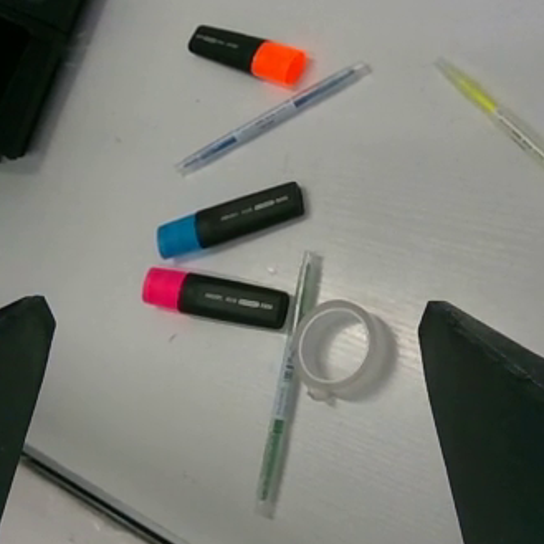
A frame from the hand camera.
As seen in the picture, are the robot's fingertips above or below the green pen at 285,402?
Above
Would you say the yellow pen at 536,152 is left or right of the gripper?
Right
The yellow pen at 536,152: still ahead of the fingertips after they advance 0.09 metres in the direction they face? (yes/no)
Yes
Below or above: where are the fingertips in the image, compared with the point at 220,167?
Below
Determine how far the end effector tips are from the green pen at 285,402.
0.241 metres
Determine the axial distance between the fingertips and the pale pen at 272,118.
0.264 metres
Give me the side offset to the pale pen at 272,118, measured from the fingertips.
Right: 0.014 metres
